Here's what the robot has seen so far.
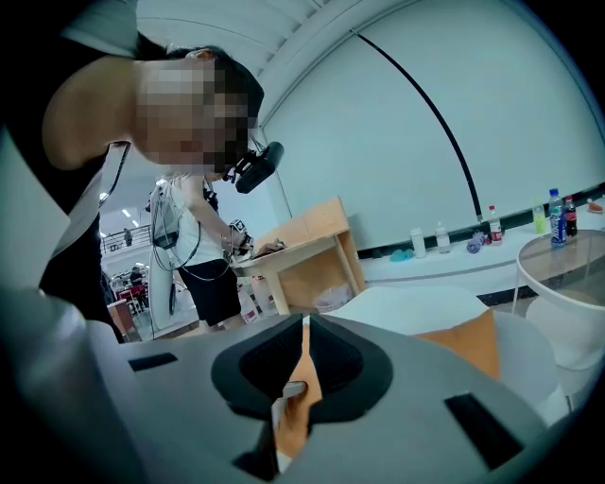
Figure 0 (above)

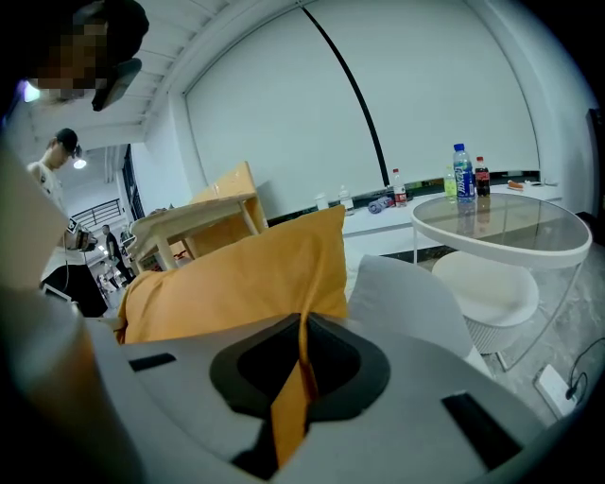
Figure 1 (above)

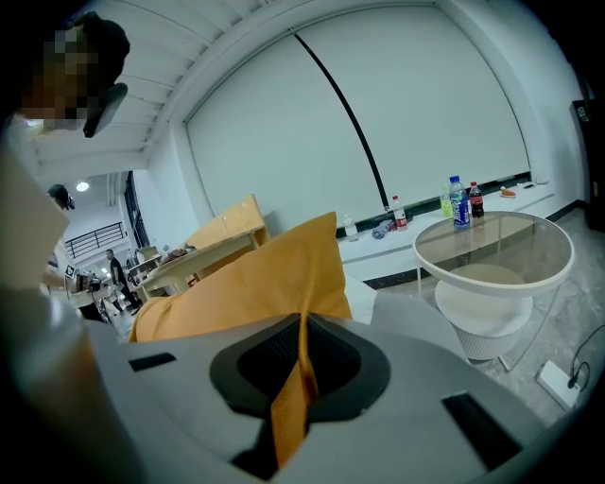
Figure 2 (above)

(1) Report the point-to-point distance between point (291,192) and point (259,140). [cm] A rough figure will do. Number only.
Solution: 58
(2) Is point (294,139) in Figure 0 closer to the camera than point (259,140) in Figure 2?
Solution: no
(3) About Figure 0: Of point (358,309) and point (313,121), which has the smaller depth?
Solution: point (358,309)
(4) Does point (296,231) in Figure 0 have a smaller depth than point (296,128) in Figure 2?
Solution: no
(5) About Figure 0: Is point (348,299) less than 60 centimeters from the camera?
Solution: no
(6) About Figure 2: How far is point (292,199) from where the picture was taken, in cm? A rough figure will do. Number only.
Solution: 117
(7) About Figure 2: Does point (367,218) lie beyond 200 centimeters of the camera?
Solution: no
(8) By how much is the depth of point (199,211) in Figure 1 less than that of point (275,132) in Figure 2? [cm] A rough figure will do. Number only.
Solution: 40
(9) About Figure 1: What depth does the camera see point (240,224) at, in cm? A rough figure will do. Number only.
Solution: 113
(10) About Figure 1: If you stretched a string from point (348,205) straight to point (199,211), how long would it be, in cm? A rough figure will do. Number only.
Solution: 89
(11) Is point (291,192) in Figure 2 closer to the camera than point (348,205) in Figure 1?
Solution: no
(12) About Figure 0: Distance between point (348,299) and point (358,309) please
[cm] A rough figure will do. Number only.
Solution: 59
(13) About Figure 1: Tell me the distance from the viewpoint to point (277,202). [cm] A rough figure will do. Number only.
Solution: 122
